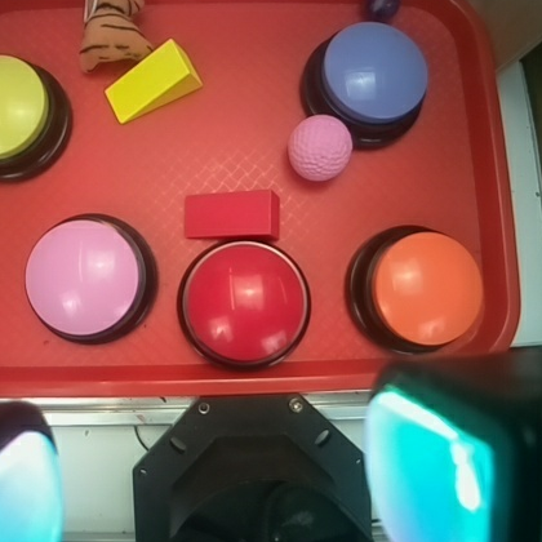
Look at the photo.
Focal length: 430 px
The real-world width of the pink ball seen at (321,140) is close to 0.040 meters.
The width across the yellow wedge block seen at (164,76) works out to 0.033 meters.
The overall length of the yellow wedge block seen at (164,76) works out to 0.063 meters.
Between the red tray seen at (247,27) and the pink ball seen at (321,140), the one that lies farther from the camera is the red tray.
